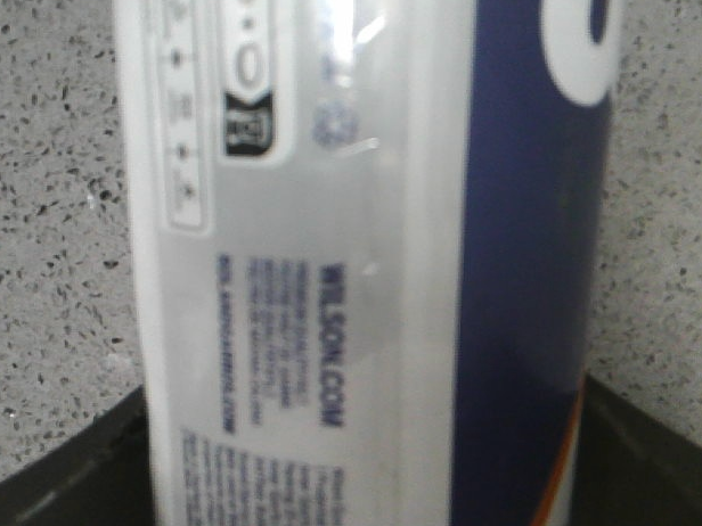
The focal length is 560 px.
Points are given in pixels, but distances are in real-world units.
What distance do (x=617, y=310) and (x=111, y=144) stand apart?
0.135 m

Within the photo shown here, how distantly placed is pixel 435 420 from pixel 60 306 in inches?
4.48

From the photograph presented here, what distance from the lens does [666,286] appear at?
0.485 feet

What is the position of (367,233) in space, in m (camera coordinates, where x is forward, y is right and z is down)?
(0.061, 0.002, -0.003)

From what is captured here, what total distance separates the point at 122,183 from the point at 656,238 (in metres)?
0.136

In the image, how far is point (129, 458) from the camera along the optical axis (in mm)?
85

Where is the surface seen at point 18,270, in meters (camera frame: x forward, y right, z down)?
(0.142, -0.083, 0.002)

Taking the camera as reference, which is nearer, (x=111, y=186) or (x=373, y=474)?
(x=373, y=474)

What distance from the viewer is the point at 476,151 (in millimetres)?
61

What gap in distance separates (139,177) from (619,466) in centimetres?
7.7

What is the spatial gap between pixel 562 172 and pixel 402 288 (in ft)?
0.078

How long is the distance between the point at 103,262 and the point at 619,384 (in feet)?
0.454

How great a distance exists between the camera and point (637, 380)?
0.152 m

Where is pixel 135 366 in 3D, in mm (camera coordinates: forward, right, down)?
(147, -56, 27)

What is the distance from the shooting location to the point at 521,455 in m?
0.074

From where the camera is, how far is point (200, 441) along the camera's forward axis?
0.071 m

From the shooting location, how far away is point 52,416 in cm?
14.9

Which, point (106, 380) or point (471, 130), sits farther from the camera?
point (106, 380)

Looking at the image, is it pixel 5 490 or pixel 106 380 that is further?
pixel 106 380

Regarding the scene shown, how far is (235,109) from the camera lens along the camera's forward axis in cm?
6.0

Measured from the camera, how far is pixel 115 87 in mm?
134
